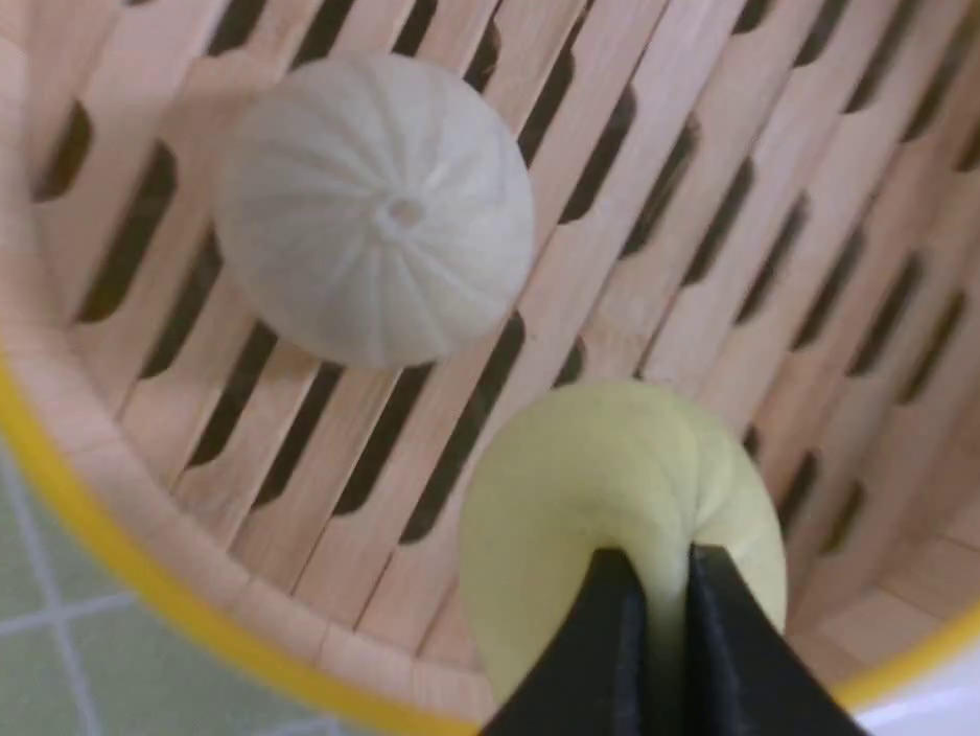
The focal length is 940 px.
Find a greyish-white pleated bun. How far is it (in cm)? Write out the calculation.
Pixel: (376, 208)
Opposite edges: (212, 210), (534, 210)
Size in pixels = 534 - 212 = 322 px
Physical size ≈ 5.1 cm
Depth = focal length * physical size / size in pixels = 940 * 5.1 / 322 = 14.9 cm
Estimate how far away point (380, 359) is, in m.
0.15
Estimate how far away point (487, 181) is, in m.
0.15
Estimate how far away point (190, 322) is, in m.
0.17
